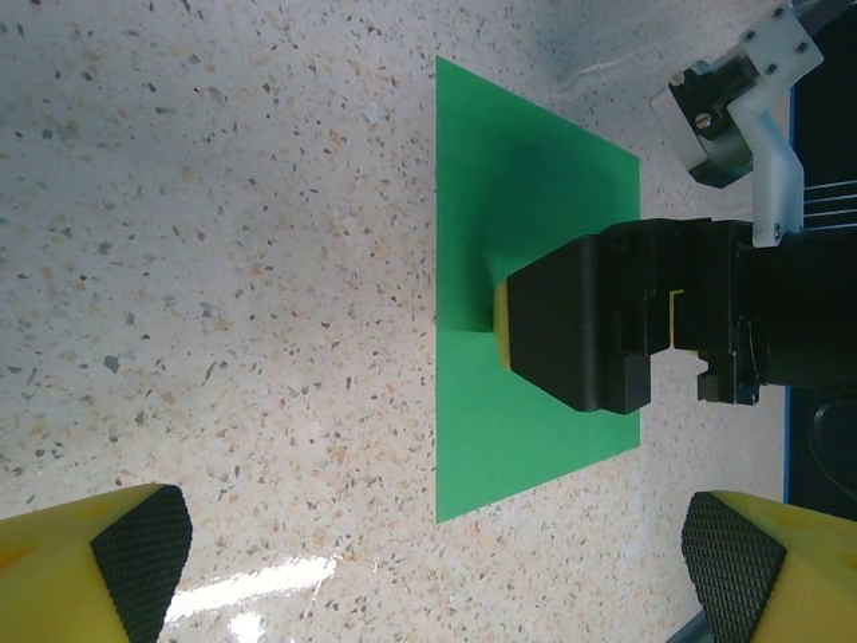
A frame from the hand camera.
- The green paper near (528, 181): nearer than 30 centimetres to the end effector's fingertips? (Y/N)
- Y
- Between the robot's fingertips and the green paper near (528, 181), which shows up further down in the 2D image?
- the robot's fingertips
